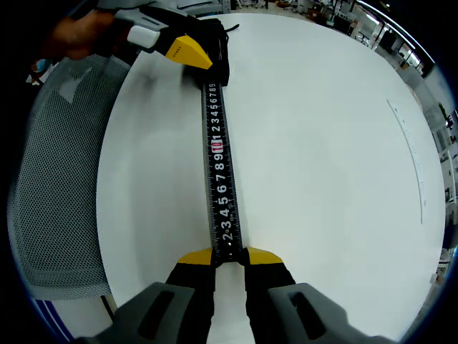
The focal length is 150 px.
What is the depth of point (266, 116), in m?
0.157
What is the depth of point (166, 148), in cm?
15.2
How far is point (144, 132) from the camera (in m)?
0.159
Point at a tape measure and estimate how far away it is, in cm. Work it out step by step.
Position in the image: (223, 209)
Edges: (206, 174), (232, 171)
Span in pixels = √((232 − 206)² + (174 − 171)²) = 26 px
Real span ≈ 2.2 cm
Depth = focal length × real span ÷ span in pixels = 150 × 2.2 ÷ 26 = 12.7 cm
